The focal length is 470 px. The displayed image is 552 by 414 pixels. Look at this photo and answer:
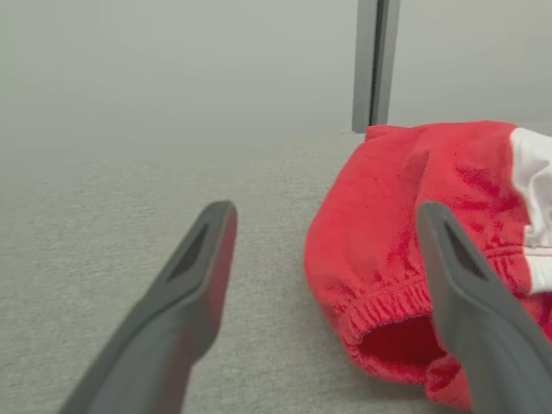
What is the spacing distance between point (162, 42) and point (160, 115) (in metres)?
0.113

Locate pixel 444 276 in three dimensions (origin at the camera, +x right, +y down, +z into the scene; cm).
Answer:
(3.1, 1.3, 8.4)

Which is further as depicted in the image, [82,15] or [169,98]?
[169,98]

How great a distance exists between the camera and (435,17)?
0.700m

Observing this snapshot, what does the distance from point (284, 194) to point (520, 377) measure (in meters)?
0.305

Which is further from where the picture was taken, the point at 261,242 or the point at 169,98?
the point at 169,98

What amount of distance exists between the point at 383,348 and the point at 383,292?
28 millimetres

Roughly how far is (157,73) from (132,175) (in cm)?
35.2

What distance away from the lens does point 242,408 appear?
0.707 feet

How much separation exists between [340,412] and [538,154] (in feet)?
0.467

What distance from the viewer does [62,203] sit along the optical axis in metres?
0.377

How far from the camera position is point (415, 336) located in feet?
0.668

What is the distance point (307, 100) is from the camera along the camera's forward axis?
0.755m

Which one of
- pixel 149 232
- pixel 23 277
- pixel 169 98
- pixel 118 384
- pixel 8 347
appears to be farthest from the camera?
pixel 169 98

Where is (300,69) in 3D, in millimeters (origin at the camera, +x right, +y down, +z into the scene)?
(38, -215, 727)

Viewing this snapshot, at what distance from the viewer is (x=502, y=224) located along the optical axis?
187mm

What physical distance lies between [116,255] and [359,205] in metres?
0.159

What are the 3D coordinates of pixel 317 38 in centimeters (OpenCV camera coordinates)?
(6.3, -25.6, 70.2)

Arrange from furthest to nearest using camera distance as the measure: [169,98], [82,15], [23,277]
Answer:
[169,98] → [82,15] → [23,277]

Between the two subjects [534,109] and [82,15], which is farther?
[534,109]

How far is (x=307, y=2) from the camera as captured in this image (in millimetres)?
674

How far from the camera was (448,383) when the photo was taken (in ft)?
0.597

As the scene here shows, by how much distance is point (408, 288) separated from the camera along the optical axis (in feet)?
0.626
